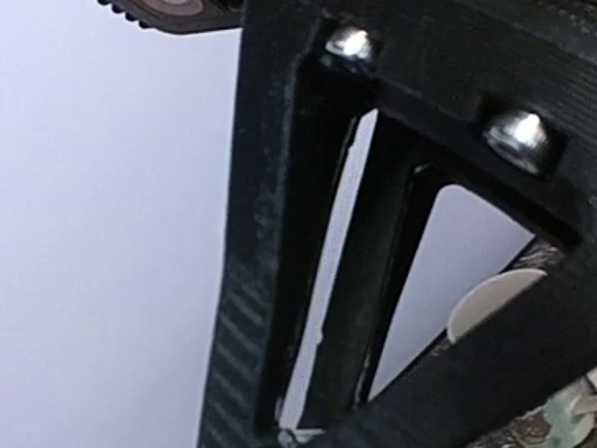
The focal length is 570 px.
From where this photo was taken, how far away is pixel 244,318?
About 7.1 centimeters from the camera.
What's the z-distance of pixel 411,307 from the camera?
Around 65.6 centimeters.
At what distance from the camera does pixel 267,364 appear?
It's about 7.1 centimeters away.
